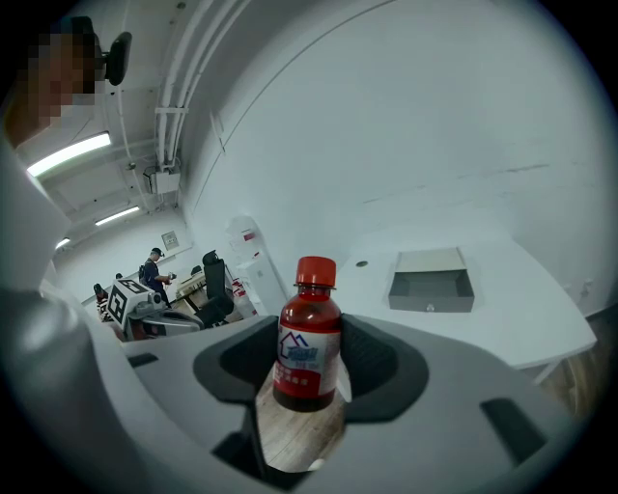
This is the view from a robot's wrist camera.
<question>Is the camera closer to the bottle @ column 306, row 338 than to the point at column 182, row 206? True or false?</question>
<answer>True.</answer>
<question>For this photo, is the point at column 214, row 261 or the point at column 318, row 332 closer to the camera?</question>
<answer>point at column 318, row 332</answer>
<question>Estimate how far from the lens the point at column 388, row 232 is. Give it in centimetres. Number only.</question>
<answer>72.8</answer>
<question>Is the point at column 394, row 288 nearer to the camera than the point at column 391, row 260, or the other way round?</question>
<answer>point at column 394, row 288</answer>
